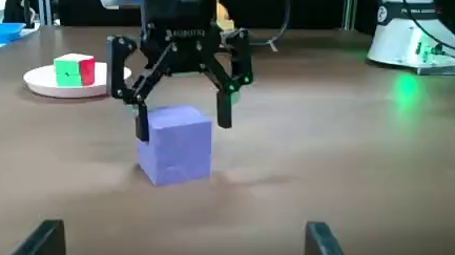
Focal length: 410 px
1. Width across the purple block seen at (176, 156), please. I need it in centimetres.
It's about 7 centimetres across.
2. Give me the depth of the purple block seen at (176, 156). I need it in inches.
Maybe 16 inches.
